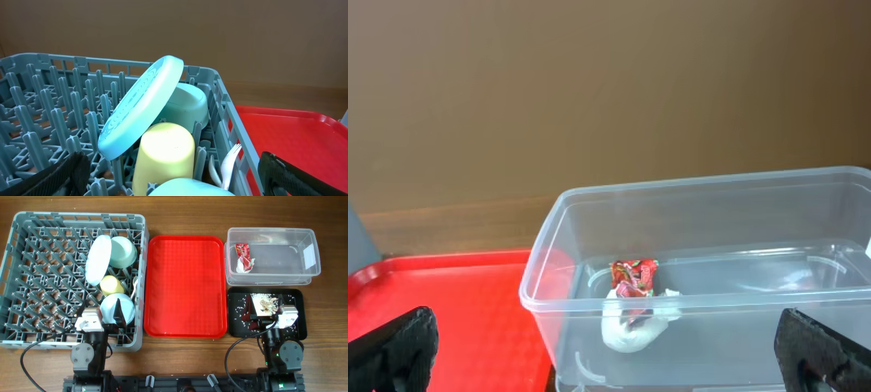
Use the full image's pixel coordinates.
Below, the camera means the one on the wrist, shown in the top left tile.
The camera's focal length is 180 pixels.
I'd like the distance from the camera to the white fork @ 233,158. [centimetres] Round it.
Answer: 23
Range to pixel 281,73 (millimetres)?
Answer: 613
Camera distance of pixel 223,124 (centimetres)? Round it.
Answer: 30
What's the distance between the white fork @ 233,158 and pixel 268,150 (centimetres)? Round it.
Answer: 16
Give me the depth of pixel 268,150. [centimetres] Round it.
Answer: 34
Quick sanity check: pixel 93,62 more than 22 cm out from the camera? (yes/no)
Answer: yes
